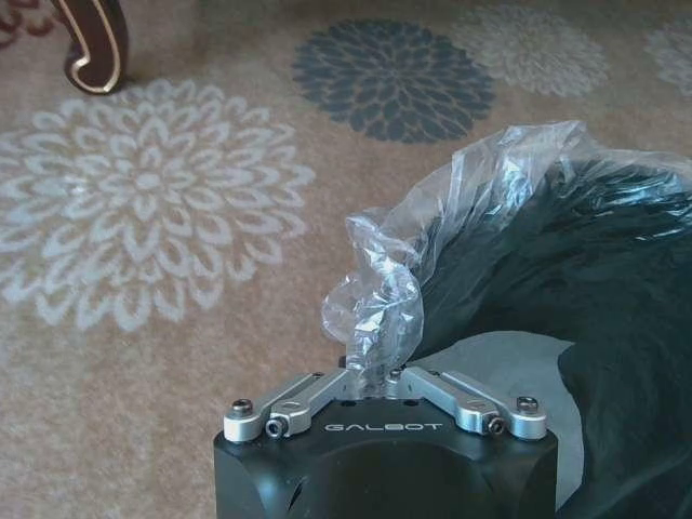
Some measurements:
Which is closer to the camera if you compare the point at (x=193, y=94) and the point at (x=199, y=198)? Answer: the point at (x=199, y=198)
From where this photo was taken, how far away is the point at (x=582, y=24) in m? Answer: 0.973 meters
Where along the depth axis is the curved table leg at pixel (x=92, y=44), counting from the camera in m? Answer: 0.602 meters
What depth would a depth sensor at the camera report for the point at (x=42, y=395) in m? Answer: 0.424 meters
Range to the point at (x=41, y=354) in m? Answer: 0.445 meters
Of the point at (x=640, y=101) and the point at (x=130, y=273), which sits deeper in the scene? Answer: the point at (x=640, y=101)
